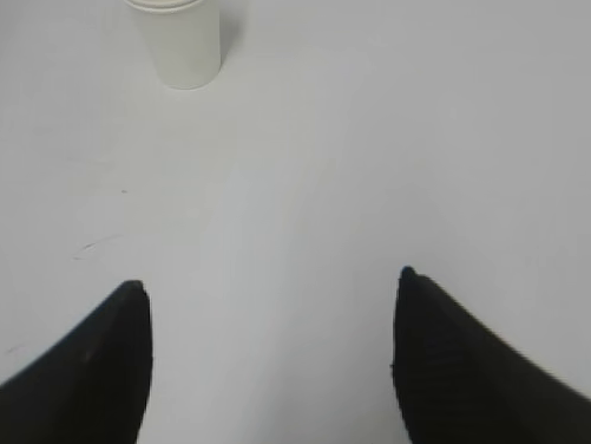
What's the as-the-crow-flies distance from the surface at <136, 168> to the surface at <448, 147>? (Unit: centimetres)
22.4
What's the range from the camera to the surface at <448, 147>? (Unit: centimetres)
41.6
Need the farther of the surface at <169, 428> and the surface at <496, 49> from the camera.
surface at <496, 49>
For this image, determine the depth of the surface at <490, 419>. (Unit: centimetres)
8.6
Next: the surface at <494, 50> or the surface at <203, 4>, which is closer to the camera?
surface at <203, 4>
